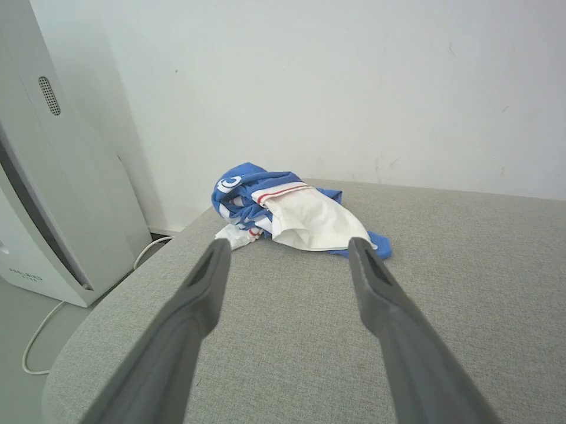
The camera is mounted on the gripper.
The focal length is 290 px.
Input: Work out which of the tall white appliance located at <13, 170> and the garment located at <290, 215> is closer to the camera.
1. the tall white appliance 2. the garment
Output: 2
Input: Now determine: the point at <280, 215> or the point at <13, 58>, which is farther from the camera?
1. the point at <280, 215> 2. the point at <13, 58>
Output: 2
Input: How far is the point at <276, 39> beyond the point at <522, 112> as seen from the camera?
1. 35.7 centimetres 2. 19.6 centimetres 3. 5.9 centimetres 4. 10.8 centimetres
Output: 4
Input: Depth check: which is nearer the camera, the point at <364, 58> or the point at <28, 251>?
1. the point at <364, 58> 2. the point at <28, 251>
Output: 1
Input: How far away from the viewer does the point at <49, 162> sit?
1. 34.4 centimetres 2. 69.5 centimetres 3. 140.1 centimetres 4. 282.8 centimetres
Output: 2
